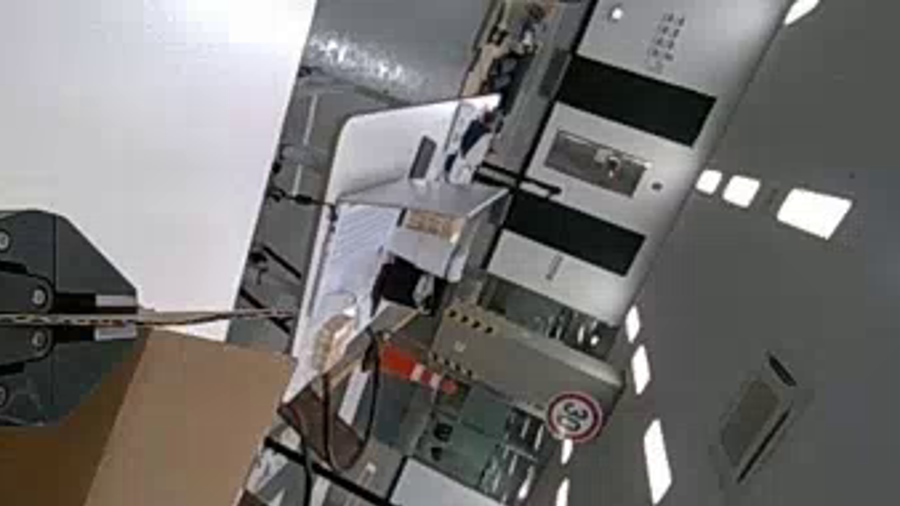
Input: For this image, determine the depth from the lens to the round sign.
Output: 4.83 metres
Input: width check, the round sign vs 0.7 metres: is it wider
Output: no
